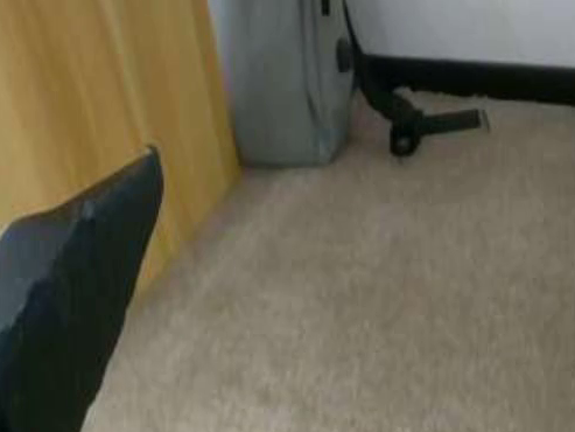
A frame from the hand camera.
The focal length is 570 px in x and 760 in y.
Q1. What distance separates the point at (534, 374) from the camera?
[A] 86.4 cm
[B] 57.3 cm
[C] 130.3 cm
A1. B

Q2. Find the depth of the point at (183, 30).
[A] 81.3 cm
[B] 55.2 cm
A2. A

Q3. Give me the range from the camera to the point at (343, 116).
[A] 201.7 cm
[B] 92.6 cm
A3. B

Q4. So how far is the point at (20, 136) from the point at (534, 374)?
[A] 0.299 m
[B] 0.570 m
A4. B

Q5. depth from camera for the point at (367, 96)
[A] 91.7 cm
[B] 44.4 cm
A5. A

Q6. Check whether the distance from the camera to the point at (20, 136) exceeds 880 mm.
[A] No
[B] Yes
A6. A

